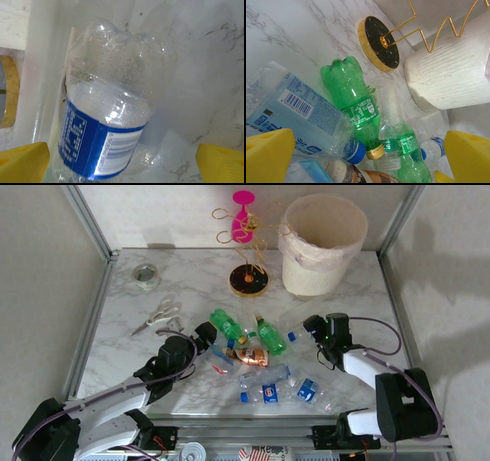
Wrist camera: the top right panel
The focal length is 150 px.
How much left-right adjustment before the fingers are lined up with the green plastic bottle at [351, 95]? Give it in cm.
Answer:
left by 2.5 centimetres
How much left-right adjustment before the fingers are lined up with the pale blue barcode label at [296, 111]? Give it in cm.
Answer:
left by 6.8 centimetres
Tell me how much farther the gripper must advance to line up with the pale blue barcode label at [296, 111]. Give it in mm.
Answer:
42 millimetres
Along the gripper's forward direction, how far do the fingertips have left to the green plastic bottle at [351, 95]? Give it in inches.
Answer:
4.3 inches
